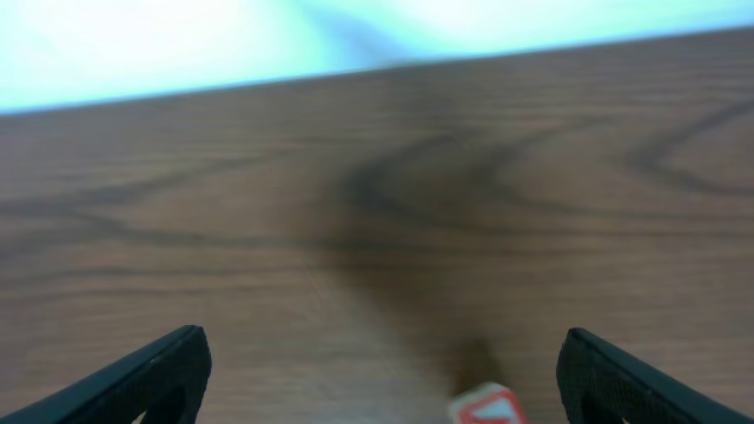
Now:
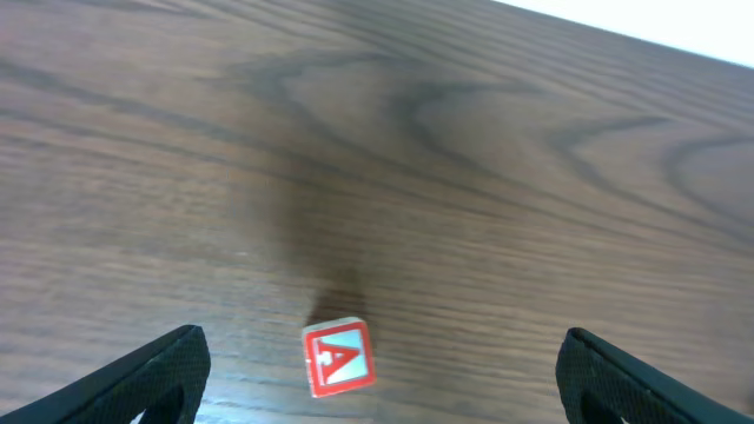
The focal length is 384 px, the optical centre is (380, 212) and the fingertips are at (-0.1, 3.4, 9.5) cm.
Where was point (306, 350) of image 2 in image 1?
out of view
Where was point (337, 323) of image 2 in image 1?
[481, 395]
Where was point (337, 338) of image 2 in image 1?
[487, 410]
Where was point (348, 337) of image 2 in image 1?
[497, 407]
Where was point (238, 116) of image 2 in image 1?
[332, 225]
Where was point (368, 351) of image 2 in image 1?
[522, 418]
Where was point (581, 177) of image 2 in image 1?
[681, 187]
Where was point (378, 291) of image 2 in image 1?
[509, 353]
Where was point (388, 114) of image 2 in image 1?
[469, 185]
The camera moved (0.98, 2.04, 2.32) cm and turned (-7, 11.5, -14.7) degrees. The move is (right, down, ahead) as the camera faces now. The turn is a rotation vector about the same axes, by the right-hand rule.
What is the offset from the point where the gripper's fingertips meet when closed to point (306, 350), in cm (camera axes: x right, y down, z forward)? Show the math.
Same point in image 1: out of view, so can't triangulate
Depth: about 17.7 cm
Right of the camera = (x - centre x) * depth / focal length = (306 - 380) * 17.7 / 384 = -3.4 cm
Down from the camera = (y - centre y) * depth / focal length = (350 - 212) * 17.7 / 384 = 6.4 cm
Offset = (right, down, depth) - fingertips = (-3.4, 6.4, 17.7) - (-0.1, 3.4, 9.5) = (-3.3, 3.0, 8.2) cm
Would the fingertips close on that exact spot? no
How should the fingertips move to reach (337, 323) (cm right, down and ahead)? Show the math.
Same point in image 1: (481, 395)
Lens distortion: small
Corrected for the turn = (481, 395) rotated by (7, -11.5, 14.7) degrees = (359, 346)
Shift in y = 346 - 323 = 23 px
Pixels from centre = 346 - 212 = 134 px
Depth = (focal length * move down - pixels from centre * move ahead) / shift = (384 * 2.04 - 134 * 2.32) / 23 = (783.36 - 310.88) / 23 = 472.48 / 23 = 20.5 cm
Right of the camera = (x - centre x) * depth / focal length = (337 - 380) * 20.5 / 384 = -2.3 cm
Down from the camera = (y - centre y) * depth / focal length = (323 - 212) * 20.5 / 384 = 5.9 cm
Offset = (right, down, depth) - fingertips = (-2.3, 5.9, 20.5) - (-0.1, 3.4, 9.5) = (-2.2, 2.5, 11.0) cm
Would the fingertips close on that exact spot? no
